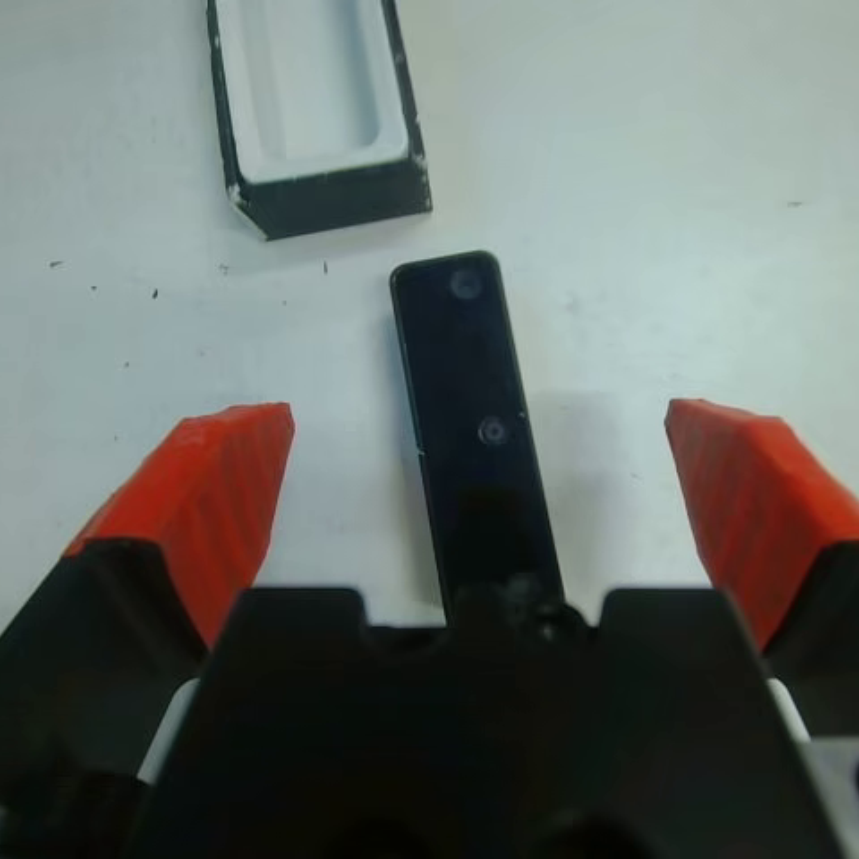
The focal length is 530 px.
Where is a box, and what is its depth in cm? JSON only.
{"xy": [310, 113], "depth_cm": 14.8}
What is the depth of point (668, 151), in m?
0.148
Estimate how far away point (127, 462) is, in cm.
14.1
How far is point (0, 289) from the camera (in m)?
0.146
